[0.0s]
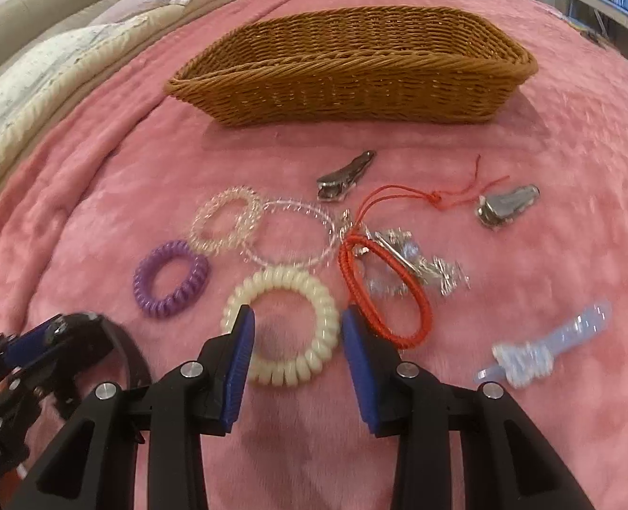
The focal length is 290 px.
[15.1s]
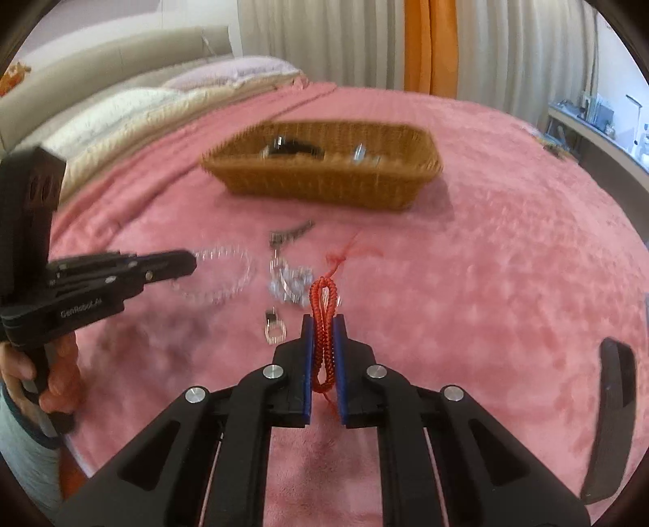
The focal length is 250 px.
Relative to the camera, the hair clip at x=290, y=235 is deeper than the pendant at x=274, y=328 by 71 mm.
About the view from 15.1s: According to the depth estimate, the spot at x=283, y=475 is 99 mm from the camera.
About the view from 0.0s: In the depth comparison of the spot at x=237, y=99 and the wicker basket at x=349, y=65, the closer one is the wicker basket at x=349, y=65.
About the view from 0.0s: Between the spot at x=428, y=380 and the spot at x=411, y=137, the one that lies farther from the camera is the spot at x=411, y=137.
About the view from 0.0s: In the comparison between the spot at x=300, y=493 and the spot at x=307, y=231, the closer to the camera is the spot at x=300, y=493.
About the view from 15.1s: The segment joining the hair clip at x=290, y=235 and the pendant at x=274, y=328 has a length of 102 mm.
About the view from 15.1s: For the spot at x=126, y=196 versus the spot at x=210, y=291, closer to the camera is the spot at x=210, y=291.
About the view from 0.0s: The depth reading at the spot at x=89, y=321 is 114 mm.
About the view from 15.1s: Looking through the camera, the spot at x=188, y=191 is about 335 mm away.
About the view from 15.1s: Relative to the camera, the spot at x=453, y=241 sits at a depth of 221 mm.
